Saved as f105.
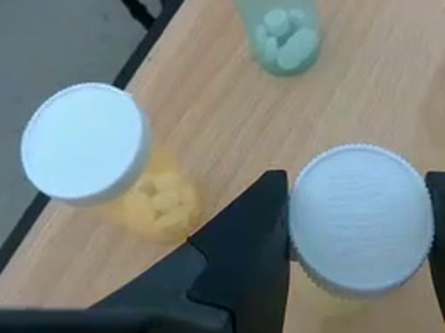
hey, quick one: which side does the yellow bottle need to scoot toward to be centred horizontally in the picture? Right.
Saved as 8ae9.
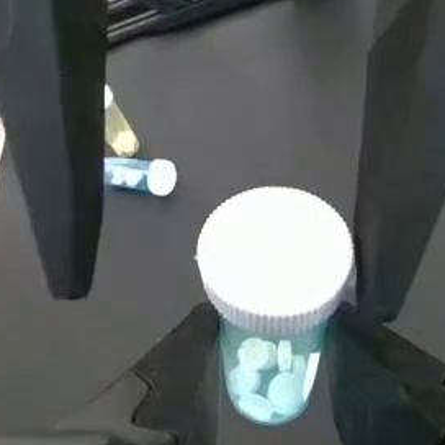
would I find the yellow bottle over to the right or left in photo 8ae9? Left.
